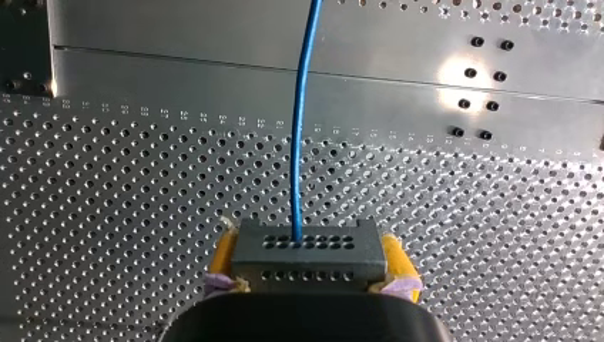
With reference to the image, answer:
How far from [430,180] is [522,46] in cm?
15.9

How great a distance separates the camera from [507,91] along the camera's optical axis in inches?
17.32

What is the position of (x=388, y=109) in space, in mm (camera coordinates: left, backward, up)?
(-87, -444, 77)

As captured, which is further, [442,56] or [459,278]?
[459,278]

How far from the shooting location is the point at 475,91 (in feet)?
1.44

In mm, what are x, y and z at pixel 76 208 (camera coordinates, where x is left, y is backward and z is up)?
(251, -475, -28)

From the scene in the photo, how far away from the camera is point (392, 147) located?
0.46 metres

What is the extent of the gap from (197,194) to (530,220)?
1.224ft

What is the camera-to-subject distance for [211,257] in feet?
1.62

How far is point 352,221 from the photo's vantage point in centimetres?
48.4

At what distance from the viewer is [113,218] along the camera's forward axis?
1.572ft

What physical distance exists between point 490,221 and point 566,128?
0.406 ft

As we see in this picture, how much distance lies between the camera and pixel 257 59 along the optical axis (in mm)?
428

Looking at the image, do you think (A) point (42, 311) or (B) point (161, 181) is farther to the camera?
(A) point (42, 311)

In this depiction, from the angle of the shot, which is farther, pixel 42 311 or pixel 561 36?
pixel 42 311

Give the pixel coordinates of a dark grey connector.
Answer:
(306, 251)

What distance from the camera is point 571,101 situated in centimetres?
44.4

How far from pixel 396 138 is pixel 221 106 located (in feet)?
0.61
